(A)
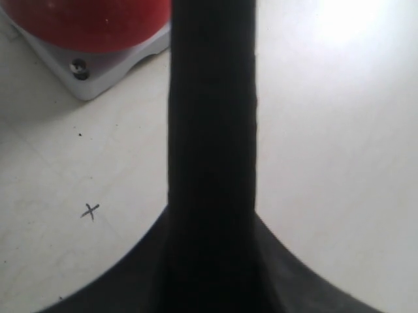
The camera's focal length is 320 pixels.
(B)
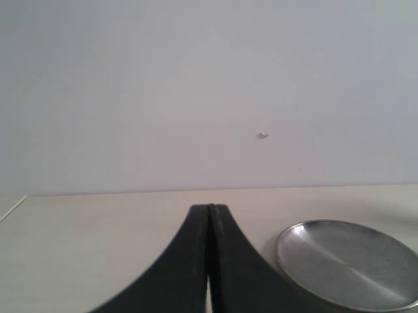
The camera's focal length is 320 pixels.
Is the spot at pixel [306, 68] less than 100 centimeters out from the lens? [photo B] Yes.
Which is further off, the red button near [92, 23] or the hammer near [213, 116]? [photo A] The red button.
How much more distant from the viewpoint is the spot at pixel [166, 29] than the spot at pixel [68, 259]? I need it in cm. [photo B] 10.8 centimeters.
